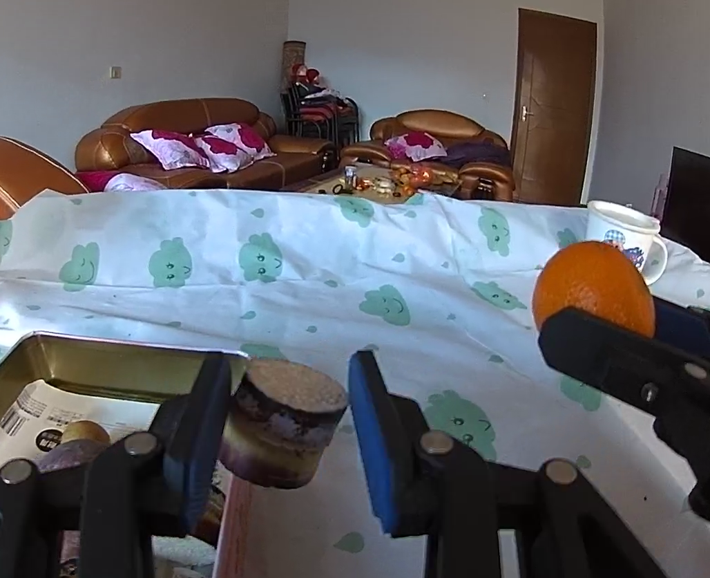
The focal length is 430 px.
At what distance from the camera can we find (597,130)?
374.0 centimetres

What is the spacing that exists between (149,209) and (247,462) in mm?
386

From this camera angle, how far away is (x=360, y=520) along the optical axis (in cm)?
18.5

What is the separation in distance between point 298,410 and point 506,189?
139.79 inches

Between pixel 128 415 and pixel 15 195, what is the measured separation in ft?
3.552

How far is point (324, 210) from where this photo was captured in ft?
1.485

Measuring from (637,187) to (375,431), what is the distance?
150.13 inches

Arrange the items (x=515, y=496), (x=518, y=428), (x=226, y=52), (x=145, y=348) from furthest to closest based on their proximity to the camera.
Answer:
(x=226, y=52) > (x=518, y=428) > (x=145, y=348) > (x=515, y=496)

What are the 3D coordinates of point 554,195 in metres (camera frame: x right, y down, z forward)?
(2.185, -0.952, 4.133)

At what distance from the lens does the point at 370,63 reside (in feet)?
13.504

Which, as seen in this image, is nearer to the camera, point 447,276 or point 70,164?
point 447,276

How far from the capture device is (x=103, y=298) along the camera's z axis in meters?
0.335

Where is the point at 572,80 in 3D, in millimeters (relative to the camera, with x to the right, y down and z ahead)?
(2381, -2080, 3620)

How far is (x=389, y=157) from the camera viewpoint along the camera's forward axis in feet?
11.354

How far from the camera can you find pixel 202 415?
8.6 cm

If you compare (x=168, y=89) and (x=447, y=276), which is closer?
(x=447, y=276)

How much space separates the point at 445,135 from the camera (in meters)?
3.801

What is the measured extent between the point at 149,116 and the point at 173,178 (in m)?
0.842

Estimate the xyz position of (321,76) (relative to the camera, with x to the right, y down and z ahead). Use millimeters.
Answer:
(-319, -2378, 4317)

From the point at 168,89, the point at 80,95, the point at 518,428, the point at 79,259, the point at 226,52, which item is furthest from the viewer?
the point at 226,52

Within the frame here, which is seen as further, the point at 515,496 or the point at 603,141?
the point at 603,141

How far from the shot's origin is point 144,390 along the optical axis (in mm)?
231

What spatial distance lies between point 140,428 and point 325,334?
161 millimetres
